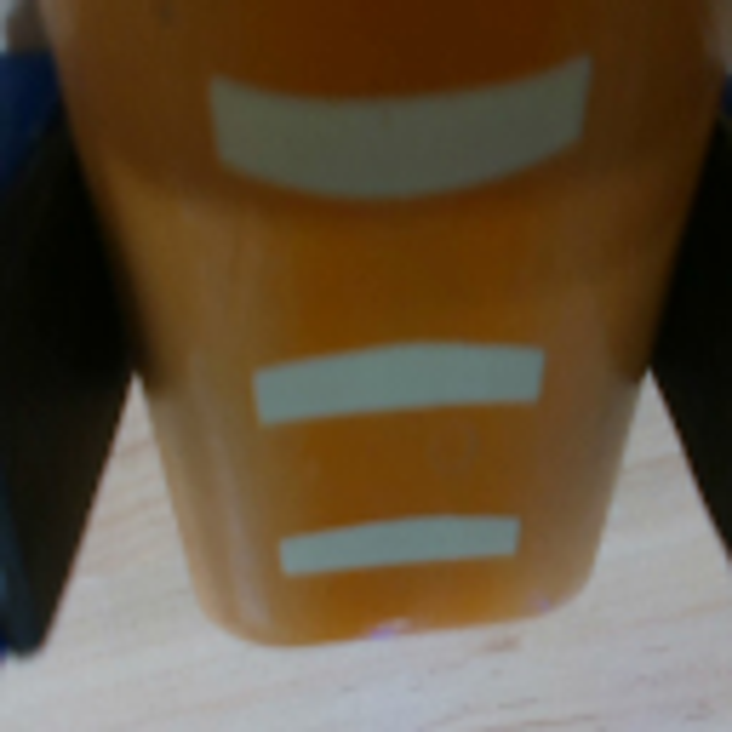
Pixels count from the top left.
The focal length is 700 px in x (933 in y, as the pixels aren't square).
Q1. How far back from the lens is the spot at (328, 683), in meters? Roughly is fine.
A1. ~0.13 m

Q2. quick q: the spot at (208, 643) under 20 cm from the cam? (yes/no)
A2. Yes

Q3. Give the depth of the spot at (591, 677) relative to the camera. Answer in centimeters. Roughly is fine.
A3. ~13 cm

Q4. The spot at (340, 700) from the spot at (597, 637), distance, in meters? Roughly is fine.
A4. ~0.05 m

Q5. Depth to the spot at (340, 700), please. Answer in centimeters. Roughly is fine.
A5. ~13 cm

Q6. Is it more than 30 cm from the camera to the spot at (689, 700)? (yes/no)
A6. No

